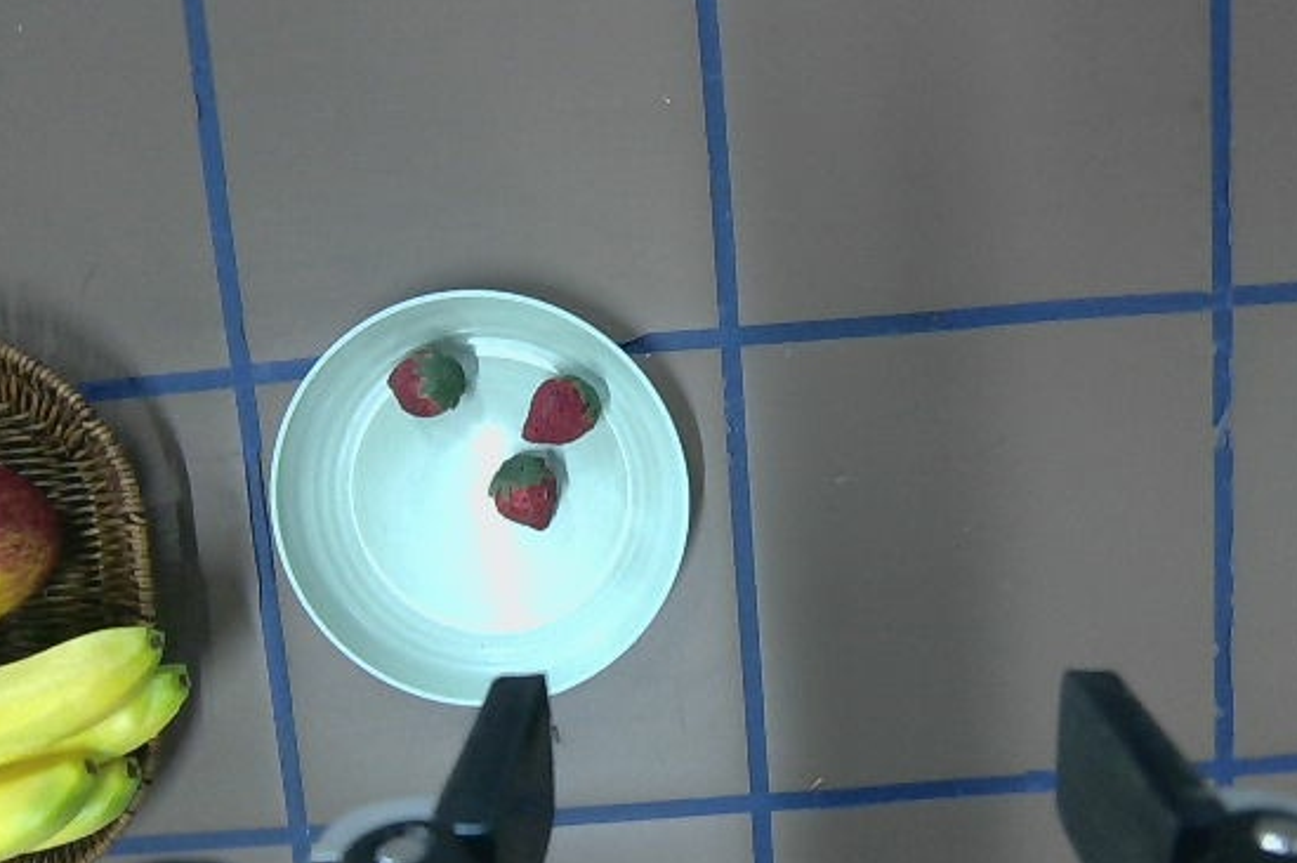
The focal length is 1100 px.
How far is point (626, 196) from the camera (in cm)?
52.9
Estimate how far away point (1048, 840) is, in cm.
57.2
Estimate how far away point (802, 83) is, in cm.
52.1
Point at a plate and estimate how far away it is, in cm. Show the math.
Position in the image: (442, 595)
Endpoints: (275, 525), (686, 465)
Span in the image = √((686 − 275)² + (525 − 465)²) = 415 px
Real span ≈ 19.8 cm
Depth = focal length × real span ÷ span in the image = 1100 × 19.8 ÷ 415 = 52.5 cm
